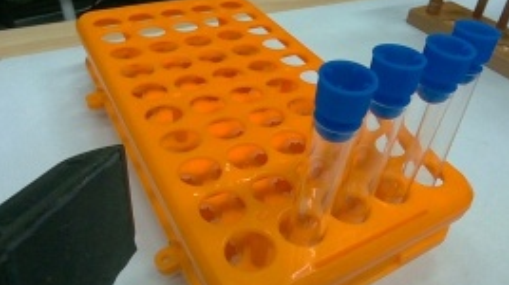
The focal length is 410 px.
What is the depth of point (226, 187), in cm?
17.0
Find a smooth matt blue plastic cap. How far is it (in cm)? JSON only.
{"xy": [346, 78], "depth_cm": 11.7}
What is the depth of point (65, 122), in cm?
26.6
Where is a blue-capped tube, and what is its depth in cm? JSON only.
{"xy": [447, 50], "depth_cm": 13.9}
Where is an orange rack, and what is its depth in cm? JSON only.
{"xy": [202, 71], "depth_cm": 23.7}
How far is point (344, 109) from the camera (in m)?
0.111
